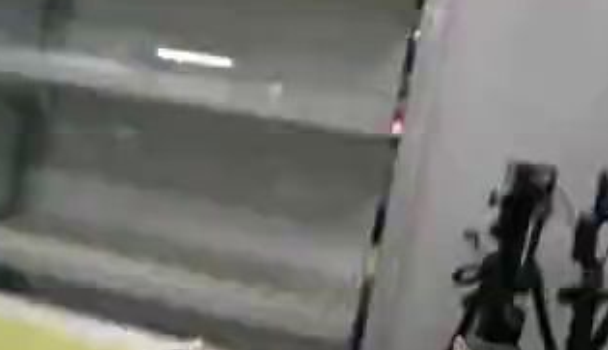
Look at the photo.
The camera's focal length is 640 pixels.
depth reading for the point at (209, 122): 1.55m
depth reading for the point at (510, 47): 1.55m
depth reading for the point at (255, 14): 1.54m
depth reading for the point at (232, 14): 1.55m
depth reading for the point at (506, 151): 1.54m
